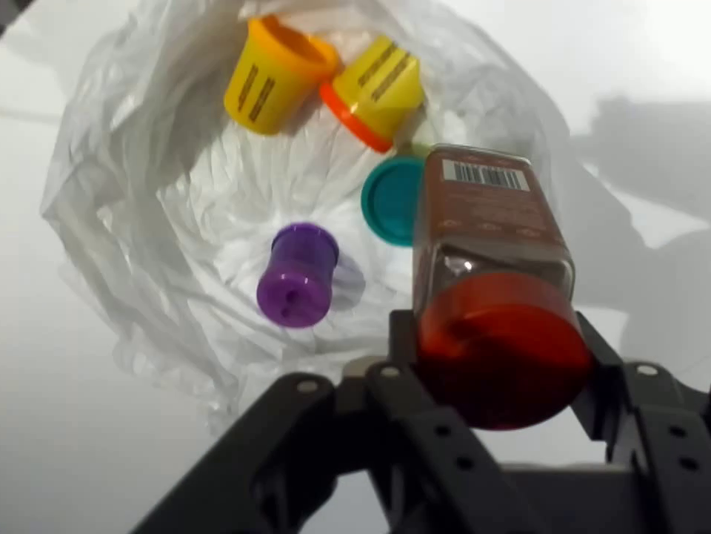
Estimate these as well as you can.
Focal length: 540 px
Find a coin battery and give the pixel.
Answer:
no coin battery visible
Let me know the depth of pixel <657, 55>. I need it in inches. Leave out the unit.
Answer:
11.0
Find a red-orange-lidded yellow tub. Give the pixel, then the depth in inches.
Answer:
<386, 82>, 11.1 in
